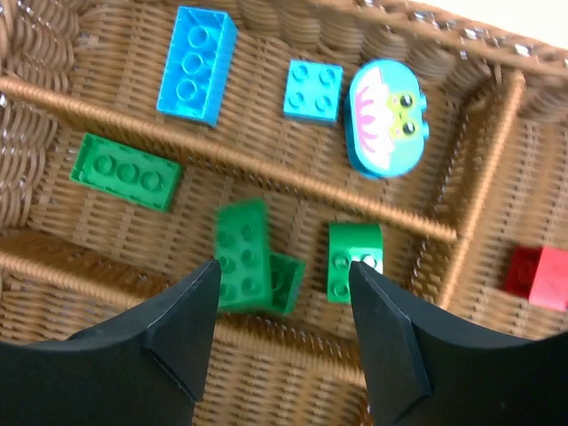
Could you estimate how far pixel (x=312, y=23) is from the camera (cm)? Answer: About 19.6 cm from the camera.
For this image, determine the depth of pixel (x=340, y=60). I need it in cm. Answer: Around 22.2 cm.
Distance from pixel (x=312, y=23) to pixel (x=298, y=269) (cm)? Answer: Roughly 14.2 cm in a straight line.
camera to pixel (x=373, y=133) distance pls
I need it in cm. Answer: Estimated at 19.2 cm.
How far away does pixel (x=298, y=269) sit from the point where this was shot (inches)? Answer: Roughly 8.3 in from the viewpoint.
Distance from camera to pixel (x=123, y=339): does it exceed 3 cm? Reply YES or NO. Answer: YES
